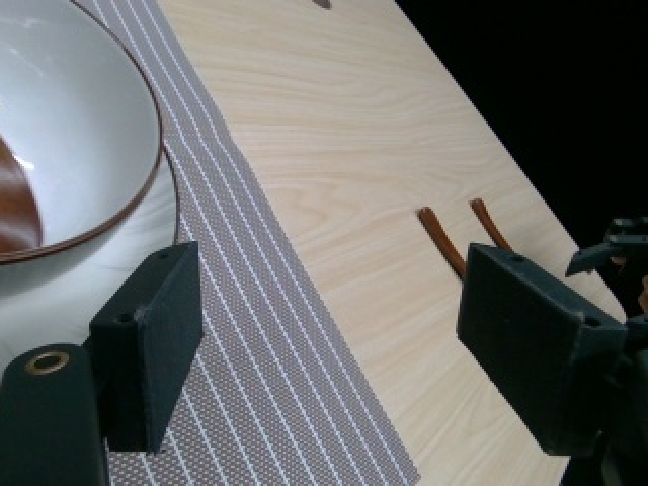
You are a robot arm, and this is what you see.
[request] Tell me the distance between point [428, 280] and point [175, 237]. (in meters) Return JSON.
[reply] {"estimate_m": 0.220}
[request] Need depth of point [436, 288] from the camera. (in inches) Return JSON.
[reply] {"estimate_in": 13.6}
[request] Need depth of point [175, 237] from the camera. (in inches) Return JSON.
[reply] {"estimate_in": 7.0}
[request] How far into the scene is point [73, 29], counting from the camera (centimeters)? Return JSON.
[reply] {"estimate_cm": 14.9}
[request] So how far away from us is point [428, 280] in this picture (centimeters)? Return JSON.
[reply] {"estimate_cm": 34.4}
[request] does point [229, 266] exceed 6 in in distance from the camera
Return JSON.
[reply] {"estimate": true}
